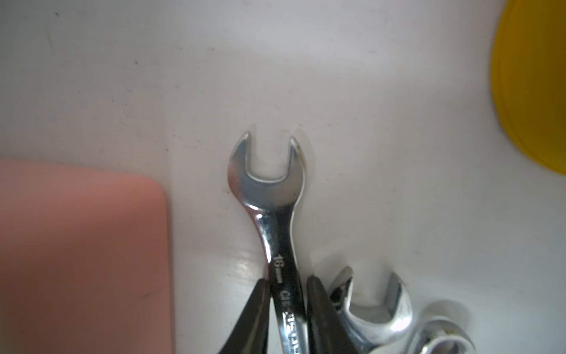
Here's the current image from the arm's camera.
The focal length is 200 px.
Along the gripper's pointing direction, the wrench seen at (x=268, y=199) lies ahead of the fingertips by one centimetre.
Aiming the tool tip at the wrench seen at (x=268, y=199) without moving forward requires one centimetre left and four centimetres up.
